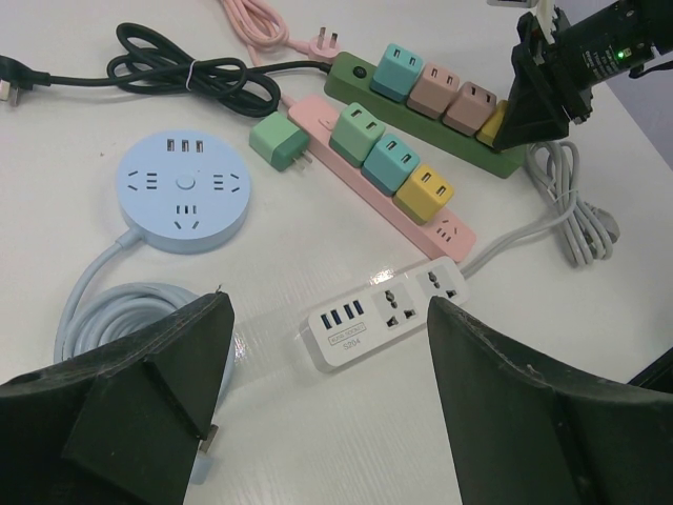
Operator: Should the camera swing right or left to carry the pink power strip away from the centre of the view?
Robot: left
Operator: If this photo were flipped vertically, which side of the green plug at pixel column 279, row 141 would the pink power strip appear on, right or left?
Robot: right
Operator: In the camera's view, which way, left or right, should the green plug be pushed to move it toward the gripper?
Robot: right
